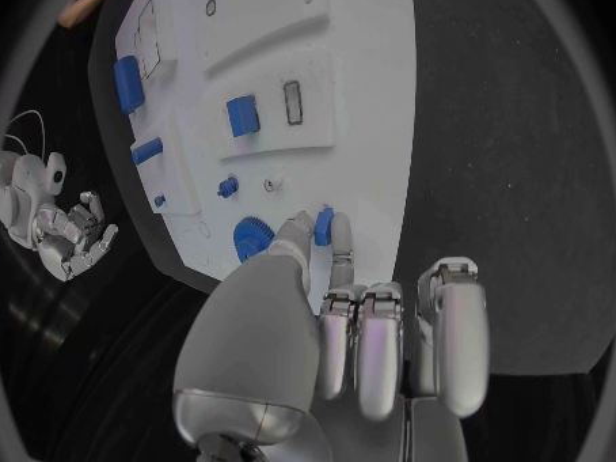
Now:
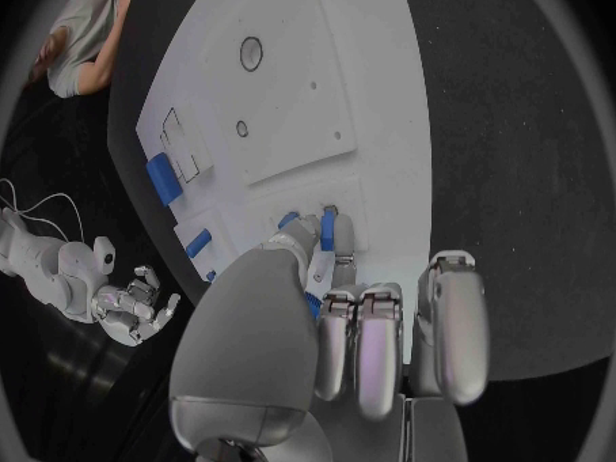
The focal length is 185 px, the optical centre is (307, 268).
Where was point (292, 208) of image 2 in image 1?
[248, 91]
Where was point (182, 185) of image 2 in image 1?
[144, 87]
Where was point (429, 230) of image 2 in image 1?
[411, 126]
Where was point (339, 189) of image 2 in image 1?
[303, 61]
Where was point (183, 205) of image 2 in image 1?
[143, 118]
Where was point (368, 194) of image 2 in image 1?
[337, 74]
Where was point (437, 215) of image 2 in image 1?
[421, 113]
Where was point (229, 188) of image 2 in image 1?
[189, 83]
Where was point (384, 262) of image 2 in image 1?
[352, 170]
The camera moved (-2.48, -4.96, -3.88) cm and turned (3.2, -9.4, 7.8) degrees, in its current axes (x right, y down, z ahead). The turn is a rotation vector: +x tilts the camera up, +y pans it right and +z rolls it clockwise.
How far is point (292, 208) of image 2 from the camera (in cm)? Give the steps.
Match in image 1: (248, 91)
Lens distortion: too large to triangulate
Depth ≈ 16.0 cm
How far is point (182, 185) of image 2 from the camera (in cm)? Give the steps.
Match in image 1: (144, 87)
Lens distortion: too large to triangulate
Depth ≈ 22.5 cm
